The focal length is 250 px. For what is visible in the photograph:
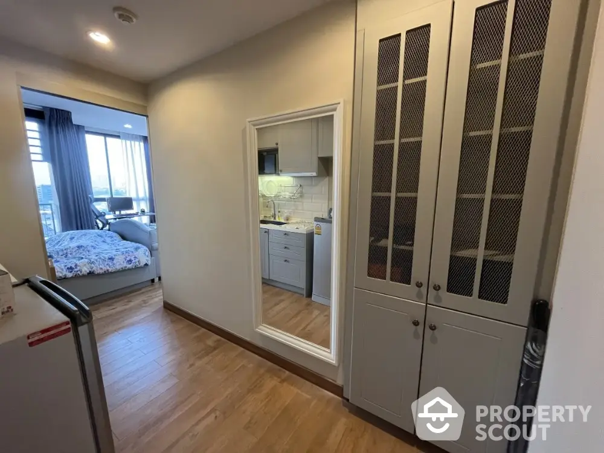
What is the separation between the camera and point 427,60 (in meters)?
1.14

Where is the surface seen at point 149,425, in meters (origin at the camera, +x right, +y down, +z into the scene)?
(-0.96, 1.25, 1.56)

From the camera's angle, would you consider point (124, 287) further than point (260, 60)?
Yes

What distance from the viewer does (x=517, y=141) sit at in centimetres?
103

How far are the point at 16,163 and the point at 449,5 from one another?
9.73 ft

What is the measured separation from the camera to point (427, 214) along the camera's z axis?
1.21m

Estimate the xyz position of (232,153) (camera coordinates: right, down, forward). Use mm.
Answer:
(-582, -607, 2072)

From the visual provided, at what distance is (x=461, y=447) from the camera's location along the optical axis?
126cm

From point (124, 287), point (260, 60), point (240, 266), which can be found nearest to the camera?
point (260, 60)

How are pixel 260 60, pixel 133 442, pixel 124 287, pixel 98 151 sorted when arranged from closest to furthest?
pixel 133 442 → pixel 260 60 → pixel 124 287 → pixel 98 151

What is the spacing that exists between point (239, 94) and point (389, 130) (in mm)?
1269

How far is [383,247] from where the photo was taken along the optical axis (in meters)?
1.38

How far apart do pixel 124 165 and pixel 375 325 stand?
22.3 feet

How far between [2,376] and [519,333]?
6.13 ft

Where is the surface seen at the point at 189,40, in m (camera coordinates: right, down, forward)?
(-0.83, -1.38, 1.84)

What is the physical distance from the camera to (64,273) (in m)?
2.88

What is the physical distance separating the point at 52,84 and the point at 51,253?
7.57 ft

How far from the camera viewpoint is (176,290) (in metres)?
2.88

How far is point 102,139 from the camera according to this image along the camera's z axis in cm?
554

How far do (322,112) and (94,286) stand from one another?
11.4 ft

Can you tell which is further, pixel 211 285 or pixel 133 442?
pixel 211 285

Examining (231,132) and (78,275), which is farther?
(78,275)

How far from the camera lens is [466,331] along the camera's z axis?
1183mm
